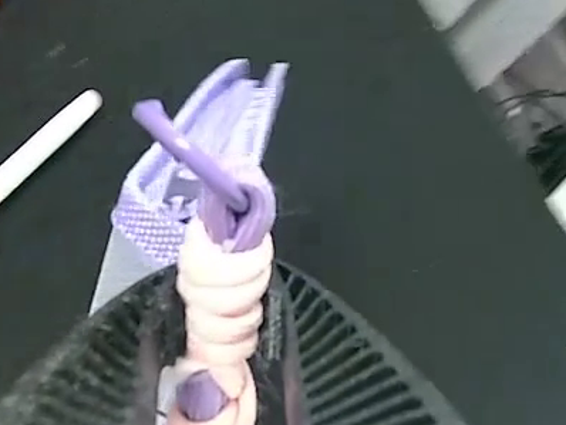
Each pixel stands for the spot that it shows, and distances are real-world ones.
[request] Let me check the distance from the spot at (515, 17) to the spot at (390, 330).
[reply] 15.9 inches.
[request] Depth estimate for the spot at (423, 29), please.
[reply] 16.8 inches.
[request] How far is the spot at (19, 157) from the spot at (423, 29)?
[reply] 10.5 inches.
